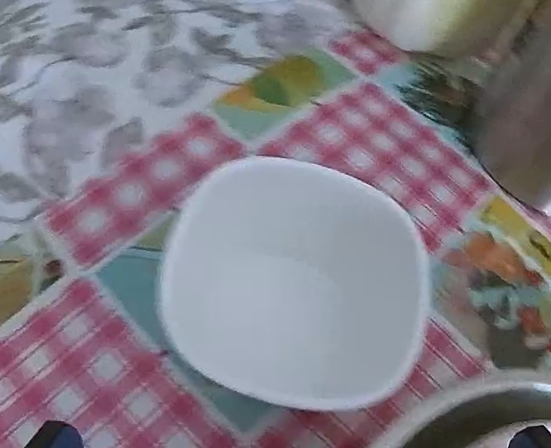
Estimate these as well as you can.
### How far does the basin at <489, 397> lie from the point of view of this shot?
0.198 meters.

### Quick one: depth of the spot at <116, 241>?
0.272 meters.

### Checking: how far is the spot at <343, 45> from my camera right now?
0.397 meters.

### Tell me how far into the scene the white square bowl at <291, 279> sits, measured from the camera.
0.271 meters.

